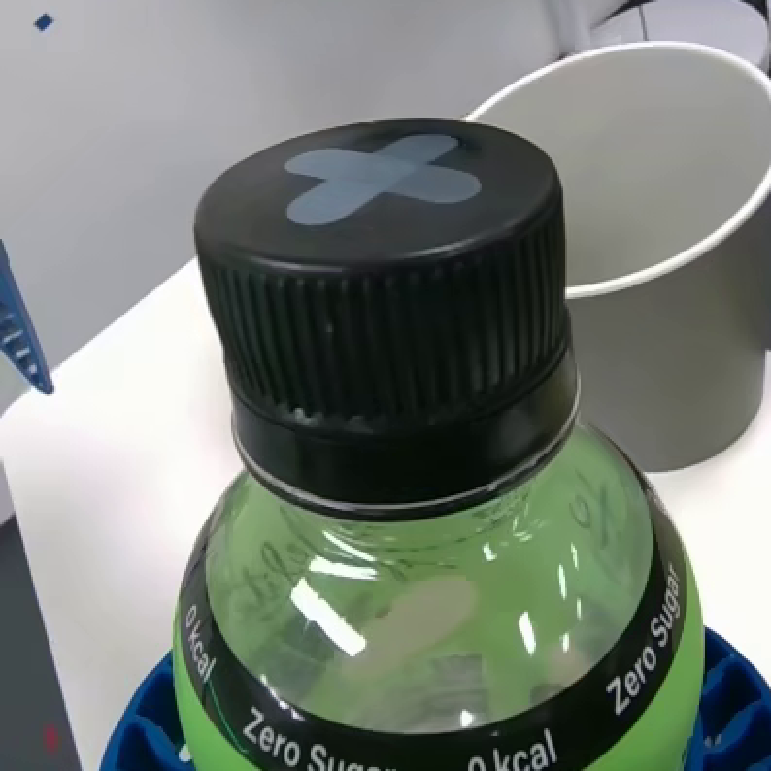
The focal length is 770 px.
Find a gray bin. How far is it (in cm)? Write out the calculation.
Position in the image: (669, 183)
Opposite edges: (604, 49), (747, 425)
Apparent span = sqrt((747 - 604)**2 + (425 - 49)**2) = 402 px
True span ~ 27.1 cm
Distance from the camera = focal length * true span / apparent span = 770 * 27.1 / 402 = 51.9 cm
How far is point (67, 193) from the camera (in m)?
1.602
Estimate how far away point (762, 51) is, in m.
1.872
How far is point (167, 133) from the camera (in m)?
1.668
